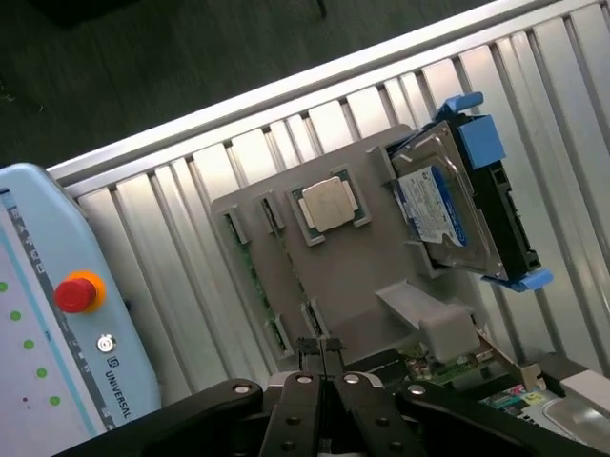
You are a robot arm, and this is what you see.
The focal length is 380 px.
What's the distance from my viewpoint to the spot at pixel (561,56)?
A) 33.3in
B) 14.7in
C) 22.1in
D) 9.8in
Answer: B
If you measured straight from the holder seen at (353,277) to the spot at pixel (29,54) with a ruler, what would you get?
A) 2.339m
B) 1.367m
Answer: B
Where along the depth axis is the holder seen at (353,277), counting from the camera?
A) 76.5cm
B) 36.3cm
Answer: B
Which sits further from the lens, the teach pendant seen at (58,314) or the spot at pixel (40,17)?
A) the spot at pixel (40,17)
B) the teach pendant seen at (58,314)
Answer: A
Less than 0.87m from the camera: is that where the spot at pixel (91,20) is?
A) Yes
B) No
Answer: B
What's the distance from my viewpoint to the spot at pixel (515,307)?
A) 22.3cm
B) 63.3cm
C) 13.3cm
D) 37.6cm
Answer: D
